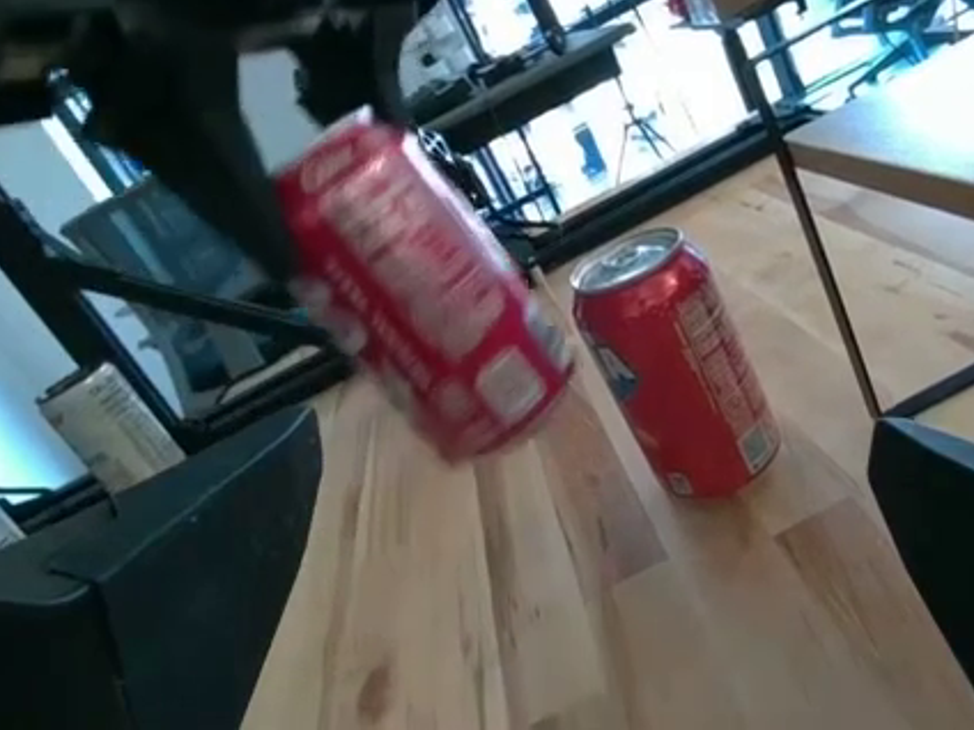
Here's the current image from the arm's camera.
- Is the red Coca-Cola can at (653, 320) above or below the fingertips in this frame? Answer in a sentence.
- In the frame, the red Coca-Cola can at (653, 320) is above the fingertips.
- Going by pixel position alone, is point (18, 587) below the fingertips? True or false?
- True.
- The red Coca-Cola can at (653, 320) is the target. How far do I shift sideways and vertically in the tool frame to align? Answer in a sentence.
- The in-plane displacement from the gripper axis to the red Coca-Cola can at (653, 320) amounts to 0.035 m right and 0.057 m down.
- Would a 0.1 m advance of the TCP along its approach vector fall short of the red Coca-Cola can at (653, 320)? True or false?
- True
